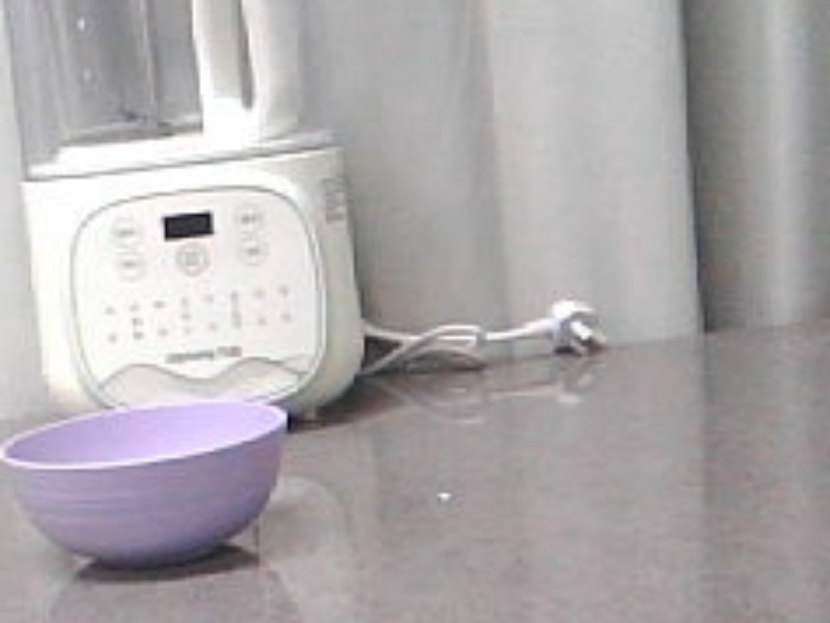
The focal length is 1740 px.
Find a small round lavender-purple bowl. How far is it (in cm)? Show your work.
Pixel: (148, 484)
Edge pixels: (19, 498), (274, 474)
Size in pixels = sqrt((274 - 19)^2 + (498 - 474)^2) = 256 px
Physical size ≈ 11.3 cm
Depth = focal length * physical size / size in pixels = 1740 * 11.3 / 256 = 76.8 cm
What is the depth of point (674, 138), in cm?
119.4
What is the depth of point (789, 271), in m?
1.23
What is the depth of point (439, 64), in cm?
118.6
